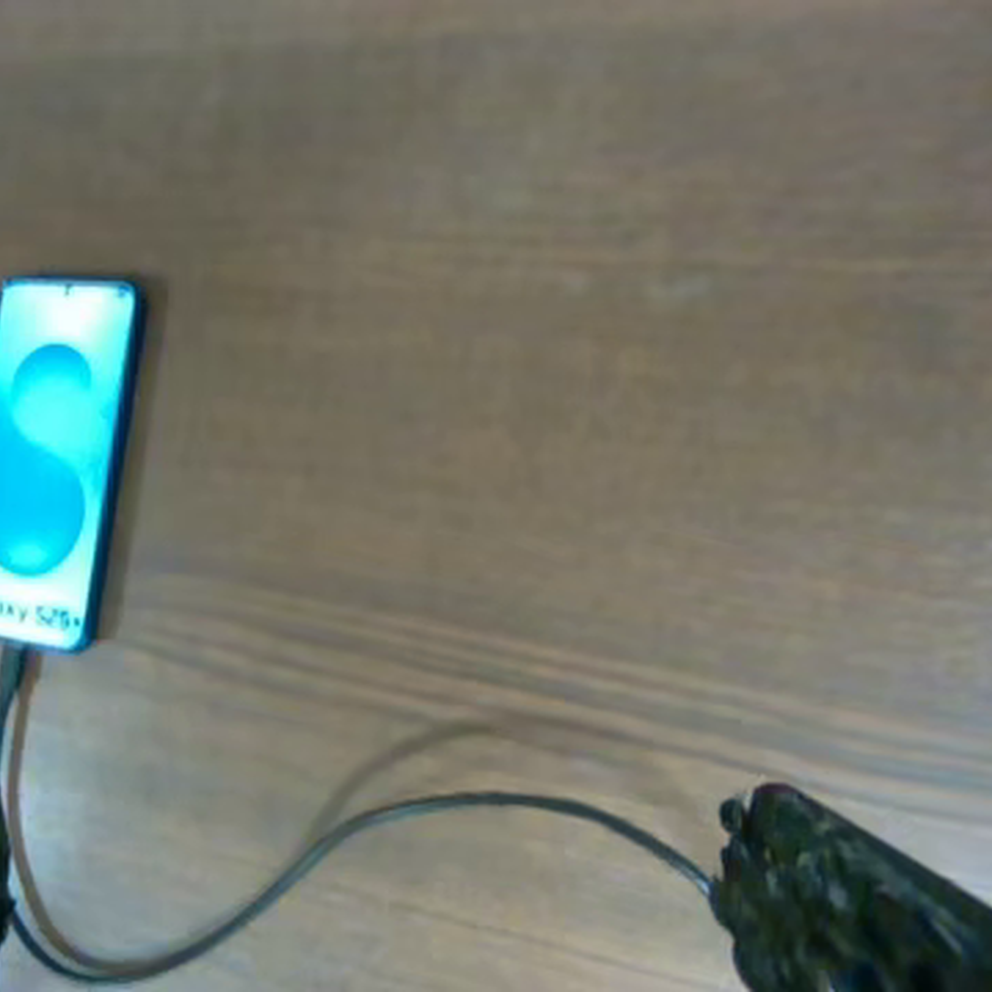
Q: Is the phone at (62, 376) less than 600 mm from the gripper's fingertips? Answer yes or no.
A: yes
